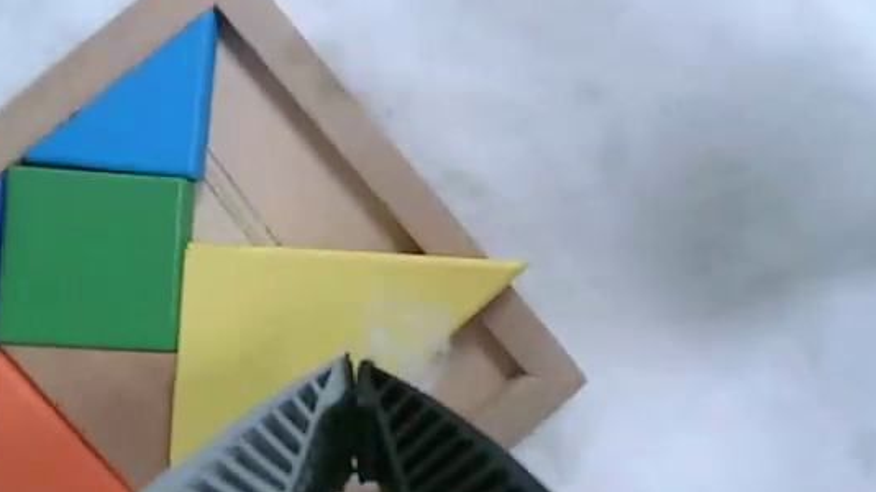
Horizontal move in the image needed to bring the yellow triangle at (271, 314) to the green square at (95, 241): left.
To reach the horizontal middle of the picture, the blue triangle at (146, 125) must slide right.
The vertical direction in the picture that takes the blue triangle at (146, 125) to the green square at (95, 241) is down.
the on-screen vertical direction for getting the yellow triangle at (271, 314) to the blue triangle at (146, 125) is up
